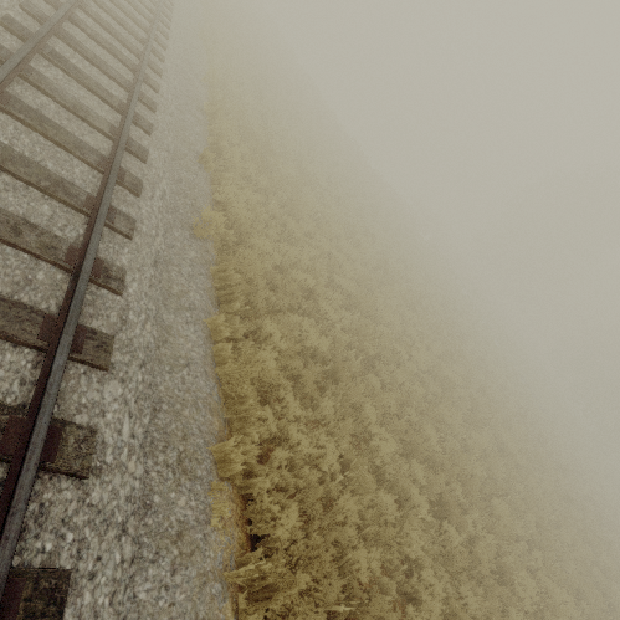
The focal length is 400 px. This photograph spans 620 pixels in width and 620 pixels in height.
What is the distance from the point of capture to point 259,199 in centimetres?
1052

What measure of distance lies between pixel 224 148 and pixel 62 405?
8.73 meters

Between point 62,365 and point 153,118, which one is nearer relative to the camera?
point 62,365

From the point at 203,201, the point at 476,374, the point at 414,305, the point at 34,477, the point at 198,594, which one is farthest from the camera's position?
the point at 476,374

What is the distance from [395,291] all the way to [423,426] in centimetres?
711

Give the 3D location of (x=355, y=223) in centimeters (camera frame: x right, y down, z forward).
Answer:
(190, -362, 1721)

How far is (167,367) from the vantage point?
4615 mm

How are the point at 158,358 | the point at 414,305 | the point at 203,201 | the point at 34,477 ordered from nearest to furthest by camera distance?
1. the point at 34,477
2. the point at 158,358
3. the point at 203,201
4. the point at 414,305

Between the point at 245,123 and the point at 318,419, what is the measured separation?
443 inches

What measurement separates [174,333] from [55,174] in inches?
95.3

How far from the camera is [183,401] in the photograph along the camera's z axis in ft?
14.7

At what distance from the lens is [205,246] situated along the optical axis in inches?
274

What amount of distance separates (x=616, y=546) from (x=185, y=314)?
24171mm

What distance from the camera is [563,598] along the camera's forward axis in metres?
9.85

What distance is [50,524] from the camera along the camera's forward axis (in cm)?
269

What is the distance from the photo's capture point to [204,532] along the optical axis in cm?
372

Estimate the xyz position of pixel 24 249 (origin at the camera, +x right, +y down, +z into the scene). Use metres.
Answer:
(-2.87, -0.60, 3.87)

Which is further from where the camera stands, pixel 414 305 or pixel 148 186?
pixel 414 305

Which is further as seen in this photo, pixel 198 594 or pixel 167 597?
pixel 198 594

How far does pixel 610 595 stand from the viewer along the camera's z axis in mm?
13698

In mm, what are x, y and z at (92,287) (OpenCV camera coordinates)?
(-2410, -239, 4294)
